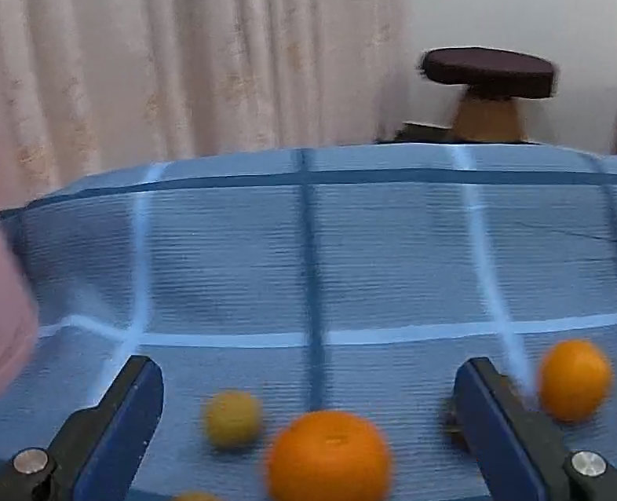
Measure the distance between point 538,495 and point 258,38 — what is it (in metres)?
1.435

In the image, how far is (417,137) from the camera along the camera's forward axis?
2.446 metres

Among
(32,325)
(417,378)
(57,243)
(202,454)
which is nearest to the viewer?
(202,454)

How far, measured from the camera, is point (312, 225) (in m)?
0.288

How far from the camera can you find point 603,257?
275mm

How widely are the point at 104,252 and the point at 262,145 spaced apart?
123.8 centimetres

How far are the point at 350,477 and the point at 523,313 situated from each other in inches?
6.08

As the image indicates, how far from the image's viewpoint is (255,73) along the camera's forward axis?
1.359m

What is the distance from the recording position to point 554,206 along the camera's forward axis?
0.286 m

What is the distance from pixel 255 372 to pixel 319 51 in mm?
1683

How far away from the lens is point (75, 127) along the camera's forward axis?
0.933 m

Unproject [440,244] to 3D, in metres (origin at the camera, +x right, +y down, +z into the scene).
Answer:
(0.079, -0.003, 0.282)

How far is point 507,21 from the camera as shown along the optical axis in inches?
83.05

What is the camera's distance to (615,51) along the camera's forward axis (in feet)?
6.223

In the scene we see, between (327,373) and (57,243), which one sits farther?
(57,243)

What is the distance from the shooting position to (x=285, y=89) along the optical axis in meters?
1.555

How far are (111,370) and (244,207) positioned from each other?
125 mm

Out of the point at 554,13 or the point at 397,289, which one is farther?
the point at 554,13

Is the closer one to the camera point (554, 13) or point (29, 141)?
point (29, 141)

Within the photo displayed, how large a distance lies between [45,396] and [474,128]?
2.035 meters

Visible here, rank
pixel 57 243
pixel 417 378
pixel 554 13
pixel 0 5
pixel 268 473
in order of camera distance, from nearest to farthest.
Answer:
1. pixel 268 473
2. pixel 417 378
3. pixel 57 243
4. pixel 0 5
5. pixel 554 13

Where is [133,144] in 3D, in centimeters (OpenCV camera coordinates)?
(-42.4, -25.5, 109.6)

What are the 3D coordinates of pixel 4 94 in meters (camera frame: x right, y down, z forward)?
(-0.574, -0.290, 0.746)
